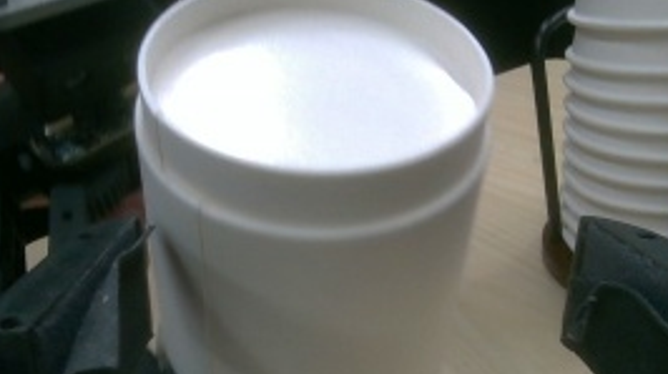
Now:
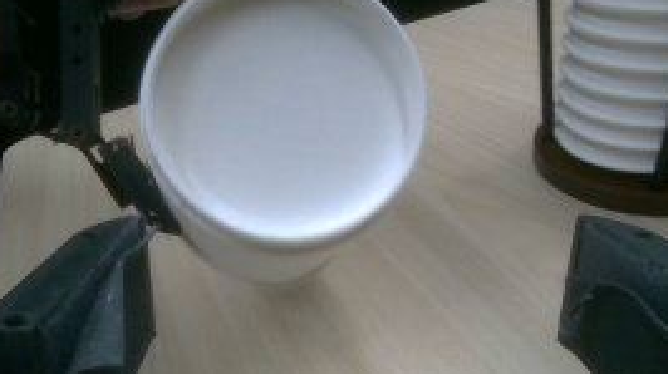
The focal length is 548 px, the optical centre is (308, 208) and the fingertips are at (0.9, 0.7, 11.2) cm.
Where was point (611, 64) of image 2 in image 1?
[614, 177]
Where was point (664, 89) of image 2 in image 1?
out of view
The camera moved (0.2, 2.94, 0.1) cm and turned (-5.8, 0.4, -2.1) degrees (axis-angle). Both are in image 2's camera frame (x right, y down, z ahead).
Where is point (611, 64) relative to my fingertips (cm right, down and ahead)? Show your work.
Same point in image 1: (614, 177)
Lens distortion: small
Corrected for the turn = (614, 177) rotated by (5.8, -0.4, 2.1) degrees = (614, 132)
Parallax in y = 132 - 64 = 68 px
Pixels from centre = 132 - 208 = -76 px
Depth = (focal length * move down - pixels from centre * move ahead) / parallax = (548 * 2.94 - (-76) * 0.1) / 68 = (1611.12 - (-7.6)) / 68 = 1618.72 / 68 = 23.8 cm
Right of the camera = (x - centre x) * depth / focal length = (611 - 308) * 23.8 / 548 = 13.2 cm
Down from the camera = (y - centre y) * depth / focal length = (64 - 208) * 23.8 / 548 = -6.3 cm
Offset = (right, down, depth) - fingertips = (13.2, -6.3, 23.8) - (0.9, 0.7, 11.2) = (12.3, -7.0, 12.6) cm
Would the fingertips close on that exact spot? no
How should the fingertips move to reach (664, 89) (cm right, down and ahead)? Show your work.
Same point in image 1: out of view, so can't triangulate
Depth by eye ≈ 22.8 cm
Right of the camera ≈ 15.0 cm
Down from the camera ≈ -5.0 cm
Offset = (right, down, depth) - fingertips = (15.0, -5.0, 22.8) - (0.9, 0.7, 11.2) = (14.1, -5.7, 11.6) cm
Would the fingertips close on that exact spot? no
